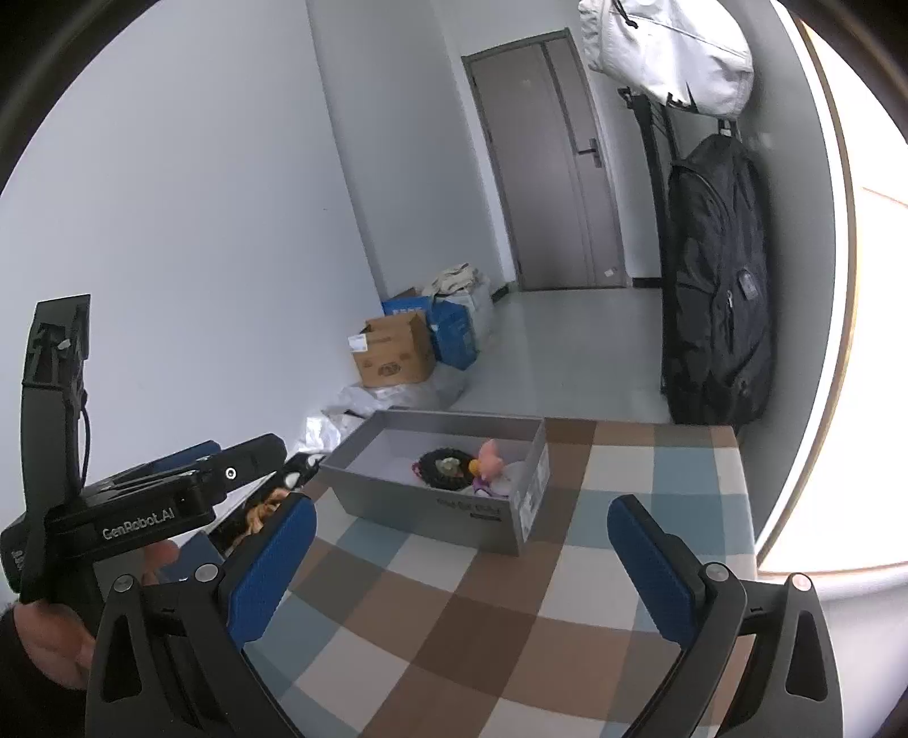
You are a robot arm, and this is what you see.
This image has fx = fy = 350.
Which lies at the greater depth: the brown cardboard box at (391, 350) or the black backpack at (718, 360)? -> The brown cardboard box
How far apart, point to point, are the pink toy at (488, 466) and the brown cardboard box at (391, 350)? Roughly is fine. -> 982 millimeters
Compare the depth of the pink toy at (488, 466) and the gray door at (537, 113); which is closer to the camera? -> The pink toy
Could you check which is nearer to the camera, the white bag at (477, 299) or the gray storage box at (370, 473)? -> The gray storage box
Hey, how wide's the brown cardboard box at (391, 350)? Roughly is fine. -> 288 millimeters
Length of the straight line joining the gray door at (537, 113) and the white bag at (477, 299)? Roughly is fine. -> 1545 millimeters
